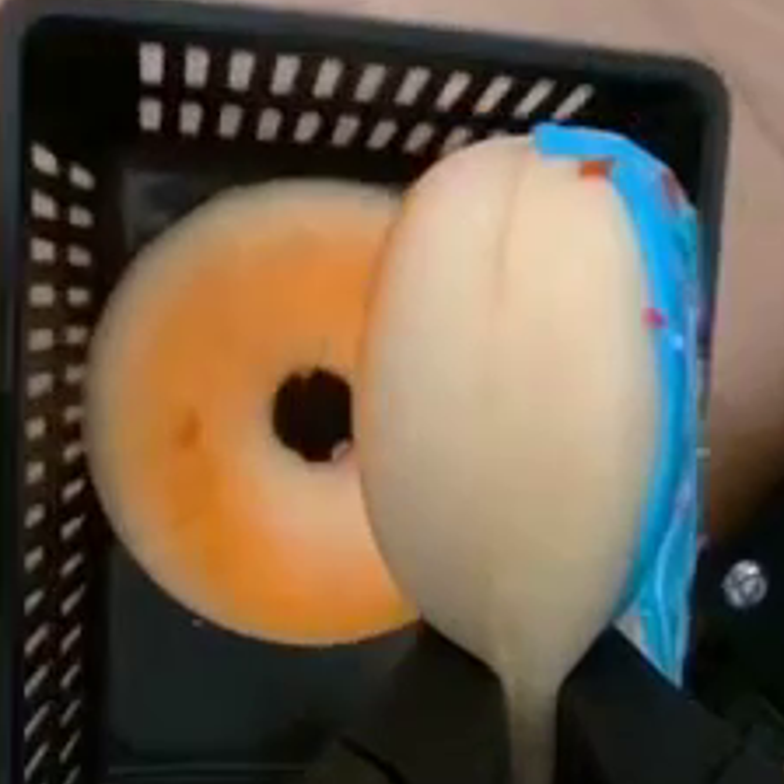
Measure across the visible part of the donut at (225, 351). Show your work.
True size ≈ 7.7 cm
Edges: (237, 189), (252, 633)
Size in pixels = √((252 - 237)² + (633 - 189)²) = 444 px
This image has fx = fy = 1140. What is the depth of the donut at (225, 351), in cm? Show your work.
Depth = focal length · true size / size in pixels = 1140 · 7.7 / 444 = 19.8 cm
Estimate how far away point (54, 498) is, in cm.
18.5
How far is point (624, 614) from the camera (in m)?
0.094
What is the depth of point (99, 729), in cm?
22.1
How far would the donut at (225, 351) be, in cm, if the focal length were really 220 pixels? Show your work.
Depth = focal length · true size / size in pixels = 220 · 7.7 / 444 = 3.8 cm
